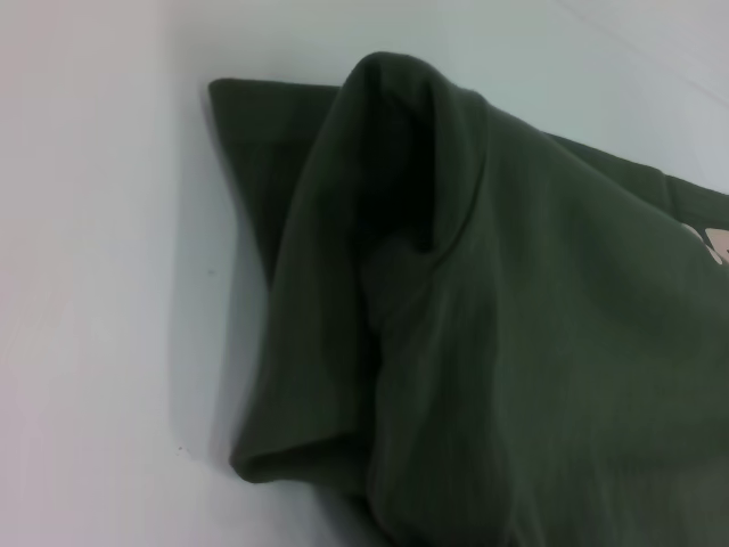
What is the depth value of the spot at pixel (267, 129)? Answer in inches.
8.1 inches
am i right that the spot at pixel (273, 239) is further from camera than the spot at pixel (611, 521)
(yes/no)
no
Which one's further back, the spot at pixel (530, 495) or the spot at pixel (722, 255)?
the spot at pixel (722, 255)
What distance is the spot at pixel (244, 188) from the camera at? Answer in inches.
7.8 inches
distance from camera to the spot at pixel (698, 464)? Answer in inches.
11.1 inches
